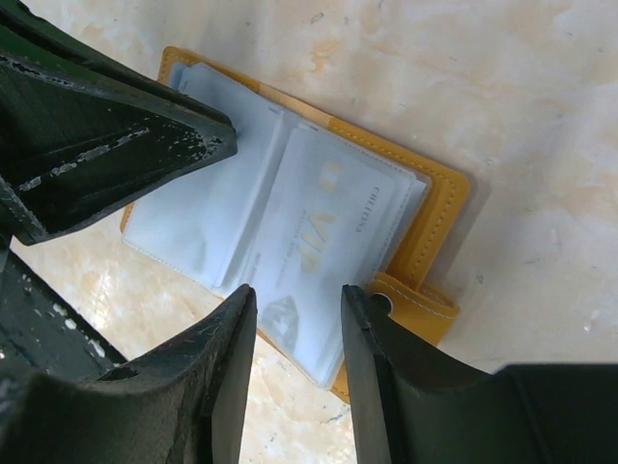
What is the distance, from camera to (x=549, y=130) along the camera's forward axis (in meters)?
0.131

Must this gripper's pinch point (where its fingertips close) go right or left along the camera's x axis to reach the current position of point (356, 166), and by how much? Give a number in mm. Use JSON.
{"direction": "right", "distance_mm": 20}

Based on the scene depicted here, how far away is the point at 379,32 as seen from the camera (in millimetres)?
155

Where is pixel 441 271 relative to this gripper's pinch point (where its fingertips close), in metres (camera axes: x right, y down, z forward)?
(0.052, -0.007, 0.006)

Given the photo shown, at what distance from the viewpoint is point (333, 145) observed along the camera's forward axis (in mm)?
157

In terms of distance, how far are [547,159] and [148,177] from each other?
142 millimetres

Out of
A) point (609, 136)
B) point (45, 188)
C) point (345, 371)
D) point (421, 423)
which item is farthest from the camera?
point (345, 371)

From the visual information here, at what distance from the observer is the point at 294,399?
0.199m

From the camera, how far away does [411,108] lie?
0.152 meters

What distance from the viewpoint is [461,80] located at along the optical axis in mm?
143

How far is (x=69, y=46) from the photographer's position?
0.480 ft

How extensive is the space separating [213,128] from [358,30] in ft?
0.218

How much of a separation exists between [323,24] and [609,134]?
0.109 m

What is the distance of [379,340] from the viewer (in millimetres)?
92

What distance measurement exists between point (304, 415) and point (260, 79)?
6.14 inches

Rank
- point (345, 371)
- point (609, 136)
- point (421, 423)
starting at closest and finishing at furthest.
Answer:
point (421, 423) → point (609, 136) → point (345, 371)

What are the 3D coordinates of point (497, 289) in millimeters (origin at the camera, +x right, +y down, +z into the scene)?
(66, 20, 145)

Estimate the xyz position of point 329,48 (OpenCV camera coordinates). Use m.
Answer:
(0.008, -0.073, 0.166)

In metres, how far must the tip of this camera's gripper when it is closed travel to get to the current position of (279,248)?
0.032

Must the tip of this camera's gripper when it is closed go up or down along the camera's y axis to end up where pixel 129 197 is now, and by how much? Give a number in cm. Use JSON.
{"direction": "up", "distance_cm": 3.5}

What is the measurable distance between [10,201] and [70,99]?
0.127 ft

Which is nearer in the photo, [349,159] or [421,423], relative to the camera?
[421,423]

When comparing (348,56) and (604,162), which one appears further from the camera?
(348,56)

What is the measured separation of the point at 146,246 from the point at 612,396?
0.717ft

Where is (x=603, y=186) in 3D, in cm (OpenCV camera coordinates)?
(9.0, -1.4, 12.6)

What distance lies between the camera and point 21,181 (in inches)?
5.37
